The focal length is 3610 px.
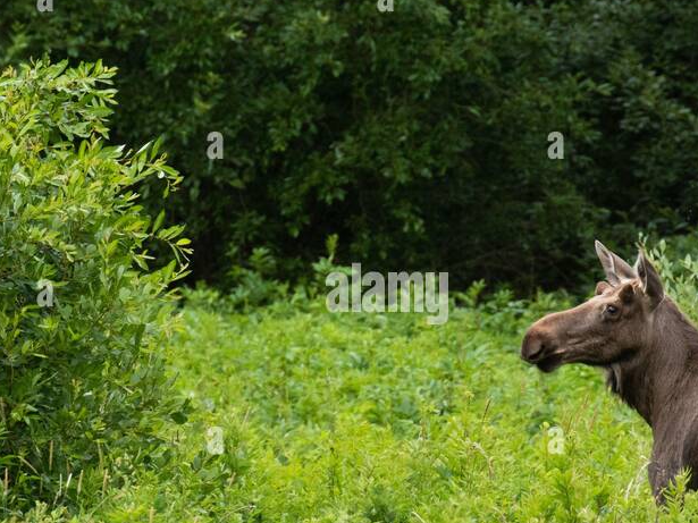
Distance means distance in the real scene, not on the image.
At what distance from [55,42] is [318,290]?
14.7ft

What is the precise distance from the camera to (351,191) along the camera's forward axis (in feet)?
161

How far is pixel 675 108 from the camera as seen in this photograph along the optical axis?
52739mm

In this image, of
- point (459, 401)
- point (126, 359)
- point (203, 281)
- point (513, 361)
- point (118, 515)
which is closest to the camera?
point (118, 515)

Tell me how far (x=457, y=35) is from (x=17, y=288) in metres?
27.3

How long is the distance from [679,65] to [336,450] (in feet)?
107

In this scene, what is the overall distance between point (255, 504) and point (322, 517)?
0.59 metres

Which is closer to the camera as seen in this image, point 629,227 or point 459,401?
point 459,401

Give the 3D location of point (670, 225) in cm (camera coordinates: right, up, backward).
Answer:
(480, 54, -5401)

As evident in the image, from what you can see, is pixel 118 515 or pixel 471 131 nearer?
pixel 118 515

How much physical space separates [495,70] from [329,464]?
26.8m

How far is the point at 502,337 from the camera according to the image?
1608 inches

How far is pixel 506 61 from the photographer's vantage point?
1931 inches

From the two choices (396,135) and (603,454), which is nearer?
(603,454)

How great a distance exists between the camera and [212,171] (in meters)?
45.9

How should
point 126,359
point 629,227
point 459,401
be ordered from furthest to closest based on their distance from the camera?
point 629,227
point 459,401
point 126,359

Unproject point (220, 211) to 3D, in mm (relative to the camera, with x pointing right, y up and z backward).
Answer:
(-1712, 666, -48269)

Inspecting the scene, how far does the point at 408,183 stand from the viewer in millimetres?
47689

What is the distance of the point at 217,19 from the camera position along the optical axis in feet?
146

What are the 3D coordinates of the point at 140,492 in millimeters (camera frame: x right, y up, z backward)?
(-1072, -1189, -18536)

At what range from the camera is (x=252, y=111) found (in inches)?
1803

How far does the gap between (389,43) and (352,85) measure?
4.19 ft

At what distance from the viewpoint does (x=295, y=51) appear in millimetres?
44740
